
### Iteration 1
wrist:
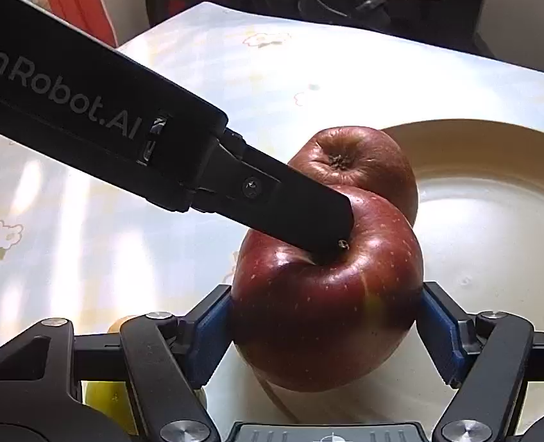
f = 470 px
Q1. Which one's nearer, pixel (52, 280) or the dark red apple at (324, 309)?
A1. dark red apple at (324, 309)


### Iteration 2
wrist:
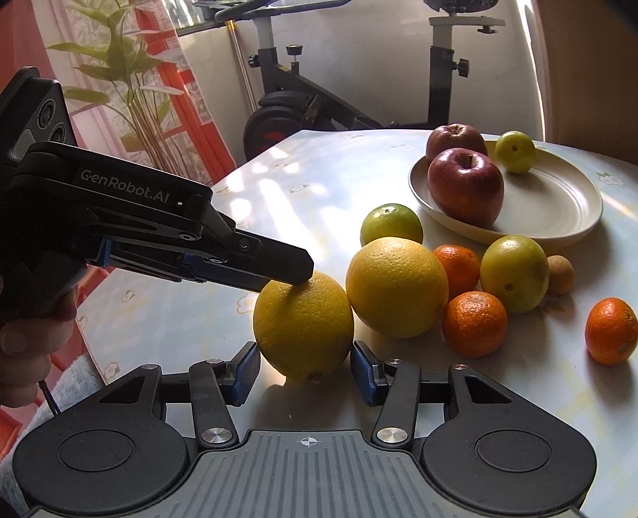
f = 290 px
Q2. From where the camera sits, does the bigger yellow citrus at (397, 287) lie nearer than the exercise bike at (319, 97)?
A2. yes

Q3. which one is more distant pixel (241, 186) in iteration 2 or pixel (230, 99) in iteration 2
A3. pixel (230, 99) in iteration 2

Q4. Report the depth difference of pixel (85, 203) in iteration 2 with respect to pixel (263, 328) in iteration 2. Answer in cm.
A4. -5.0


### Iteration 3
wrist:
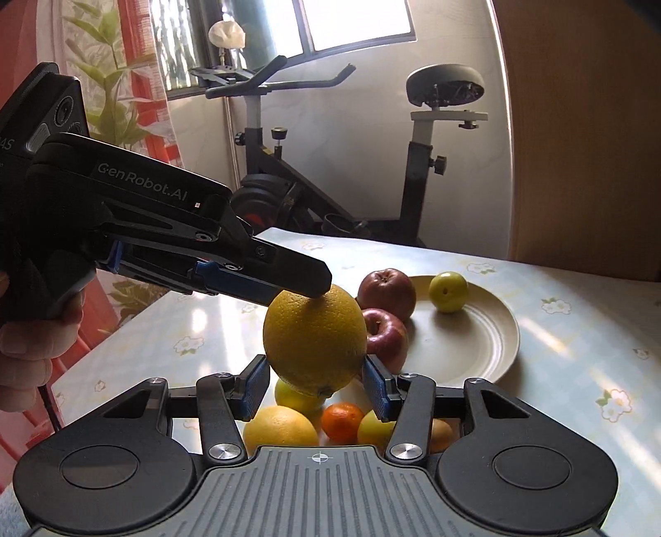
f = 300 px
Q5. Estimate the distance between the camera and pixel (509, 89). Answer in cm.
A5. 31.2

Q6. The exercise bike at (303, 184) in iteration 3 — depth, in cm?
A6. 97.9

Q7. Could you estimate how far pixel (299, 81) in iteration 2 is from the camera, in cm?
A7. 83.1


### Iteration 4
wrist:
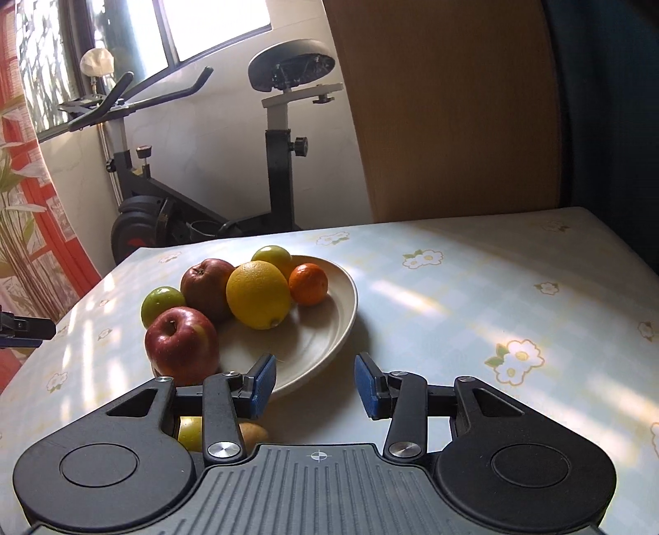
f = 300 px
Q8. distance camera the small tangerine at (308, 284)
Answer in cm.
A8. 27.5

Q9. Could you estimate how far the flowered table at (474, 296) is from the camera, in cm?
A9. 24.9

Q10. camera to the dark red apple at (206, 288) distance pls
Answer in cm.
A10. 27.7


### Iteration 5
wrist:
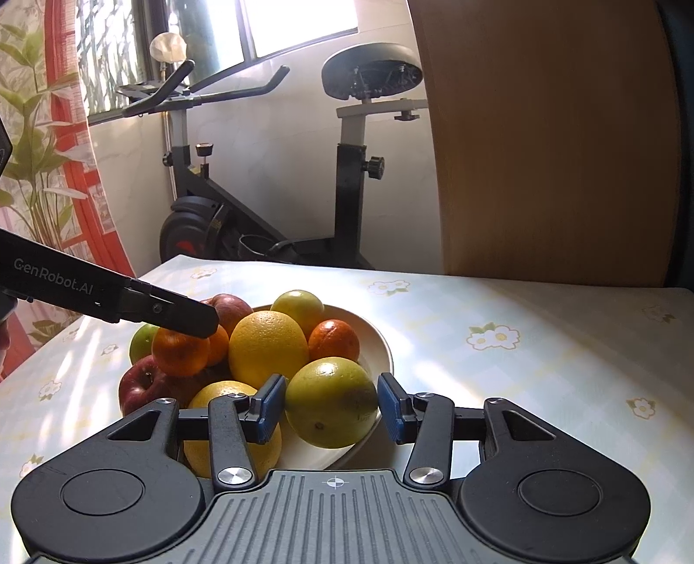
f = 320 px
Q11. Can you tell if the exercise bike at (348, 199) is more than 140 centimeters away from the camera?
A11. no

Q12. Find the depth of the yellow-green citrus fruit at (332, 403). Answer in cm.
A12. 12.1

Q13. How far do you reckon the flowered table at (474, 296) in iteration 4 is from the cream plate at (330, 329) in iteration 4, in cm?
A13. 13.2

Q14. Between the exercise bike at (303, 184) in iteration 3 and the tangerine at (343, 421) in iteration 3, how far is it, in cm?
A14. 88.0

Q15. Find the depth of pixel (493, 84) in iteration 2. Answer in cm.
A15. 69.8

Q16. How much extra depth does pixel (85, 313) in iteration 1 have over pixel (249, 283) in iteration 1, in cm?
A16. 12.6

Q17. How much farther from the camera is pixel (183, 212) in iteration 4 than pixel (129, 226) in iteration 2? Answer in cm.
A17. 82.0

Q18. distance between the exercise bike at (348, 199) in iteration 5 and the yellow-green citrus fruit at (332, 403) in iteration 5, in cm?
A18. 67.2

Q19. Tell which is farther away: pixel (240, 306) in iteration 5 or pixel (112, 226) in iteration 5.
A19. pixel (112, 226) in iteration 5

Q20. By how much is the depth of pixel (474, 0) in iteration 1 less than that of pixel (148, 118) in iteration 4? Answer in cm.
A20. 38.0

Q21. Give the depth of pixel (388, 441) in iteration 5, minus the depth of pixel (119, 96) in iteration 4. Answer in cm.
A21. -33.9

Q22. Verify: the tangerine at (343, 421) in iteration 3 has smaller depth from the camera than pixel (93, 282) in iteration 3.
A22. yes

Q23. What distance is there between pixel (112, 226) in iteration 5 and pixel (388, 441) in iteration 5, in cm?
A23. 93.7

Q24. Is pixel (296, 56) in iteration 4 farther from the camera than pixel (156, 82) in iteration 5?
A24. no

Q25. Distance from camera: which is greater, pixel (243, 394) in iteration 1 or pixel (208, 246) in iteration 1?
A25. pixel (208, 246) in iteration 1

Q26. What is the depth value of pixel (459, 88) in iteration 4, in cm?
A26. 31.1

